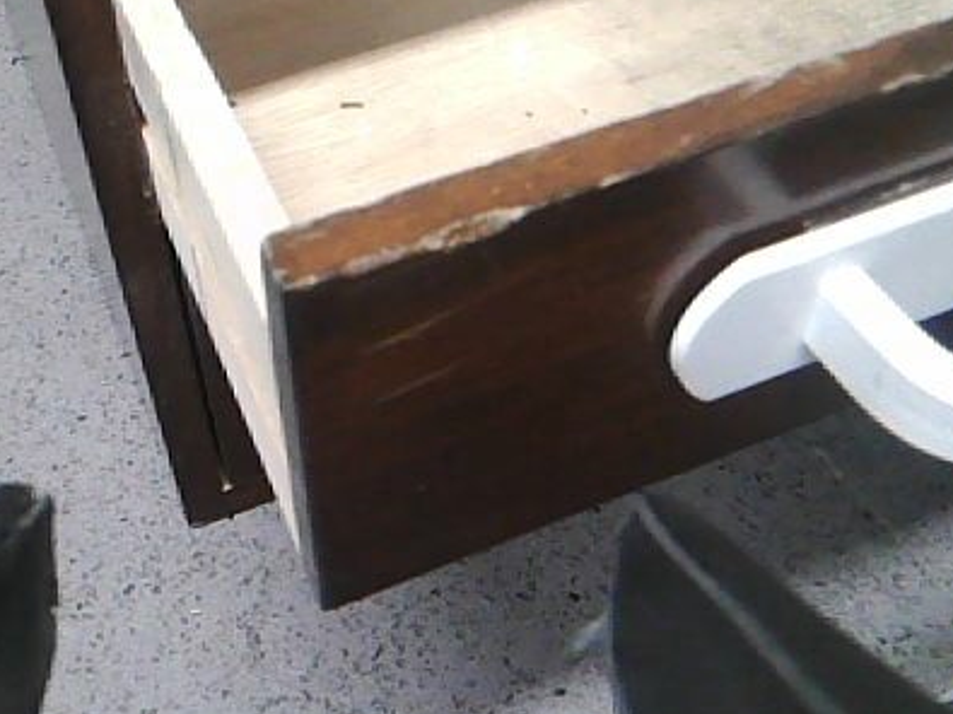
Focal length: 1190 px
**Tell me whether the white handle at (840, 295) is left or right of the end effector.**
I'd say right.

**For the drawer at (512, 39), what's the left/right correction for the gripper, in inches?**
Roughly 1.8 inches right.

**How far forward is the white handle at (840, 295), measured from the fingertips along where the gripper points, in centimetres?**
The white handle at (840, 295): 5.2 centimetres.

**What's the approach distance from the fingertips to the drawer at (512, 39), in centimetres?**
19.2 centimetres from the fingertips.

